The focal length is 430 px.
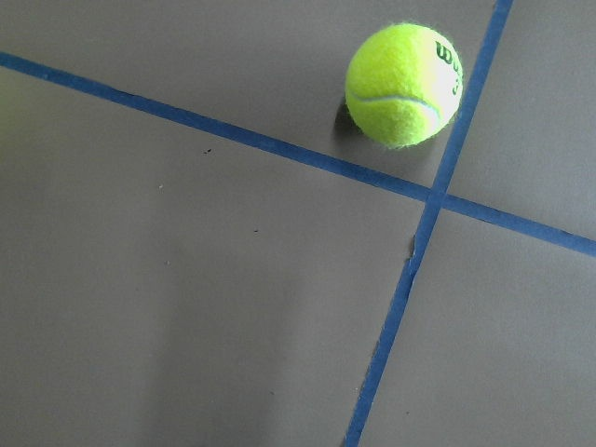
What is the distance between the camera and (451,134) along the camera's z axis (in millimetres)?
290

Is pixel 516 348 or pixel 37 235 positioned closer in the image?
pixel 516 348

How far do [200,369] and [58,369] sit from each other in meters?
0.107

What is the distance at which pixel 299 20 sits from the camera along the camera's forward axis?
0.969ft

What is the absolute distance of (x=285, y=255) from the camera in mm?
302

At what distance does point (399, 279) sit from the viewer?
0.296 m

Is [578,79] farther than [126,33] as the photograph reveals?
No

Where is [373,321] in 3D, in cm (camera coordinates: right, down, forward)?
(5.2, 6.9, 29.9)

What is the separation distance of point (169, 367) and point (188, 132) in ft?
0.553

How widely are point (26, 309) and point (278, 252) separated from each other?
0.631 ft

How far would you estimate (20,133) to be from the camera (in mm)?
313

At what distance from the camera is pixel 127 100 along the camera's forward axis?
1.002 ft

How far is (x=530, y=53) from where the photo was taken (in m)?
0.284

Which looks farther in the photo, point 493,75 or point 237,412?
point 237,412

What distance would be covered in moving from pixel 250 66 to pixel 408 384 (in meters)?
0.246

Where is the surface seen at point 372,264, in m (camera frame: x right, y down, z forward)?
(0.051, 0.030, 0.297)

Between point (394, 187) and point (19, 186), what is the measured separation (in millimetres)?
270

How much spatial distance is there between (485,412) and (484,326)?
6.0 centimetres

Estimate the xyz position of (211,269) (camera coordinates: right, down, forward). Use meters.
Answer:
(-0.062, 0.034, 0.306)

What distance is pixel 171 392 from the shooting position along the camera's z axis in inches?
12.24

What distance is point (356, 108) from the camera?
9.87 inches
